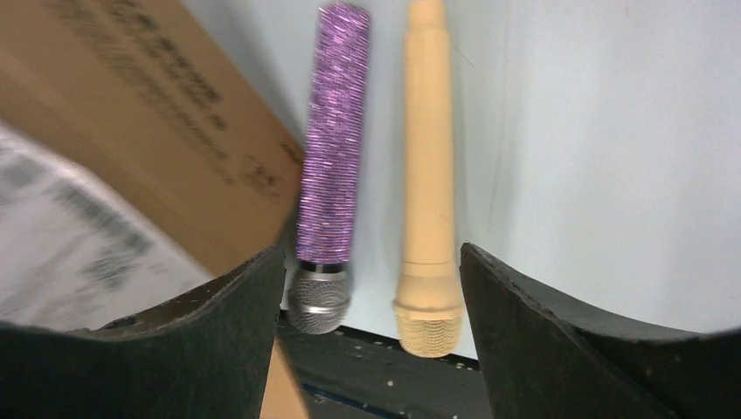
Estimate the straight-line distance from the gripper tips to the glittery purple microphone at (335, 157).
5.2 inches
